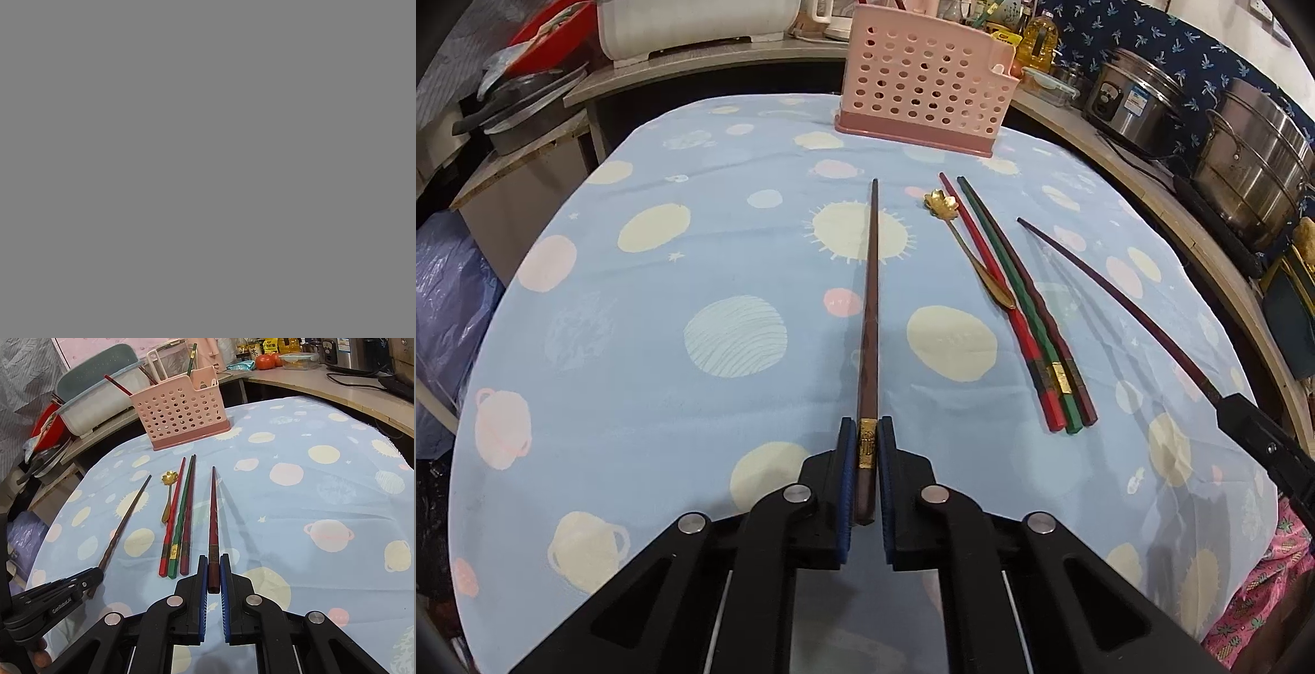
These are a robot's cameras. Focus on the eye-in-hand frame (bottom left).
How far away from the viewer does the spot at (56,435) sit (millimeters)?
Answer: Approximately 691 millimeters.
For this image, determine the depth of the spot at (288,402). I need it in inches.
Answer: It's about 18.3 inches away.
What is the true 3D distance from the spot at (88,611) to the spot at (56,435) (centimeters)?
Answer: Around 87.3 centimeters.
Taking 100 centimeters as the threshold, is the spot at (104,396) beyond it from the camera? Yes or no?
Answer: no
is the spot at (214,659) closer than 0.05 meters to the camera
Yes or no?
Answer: no
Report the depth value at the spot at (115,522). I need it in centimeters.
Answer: I'd estimate 29.3 centimeters.
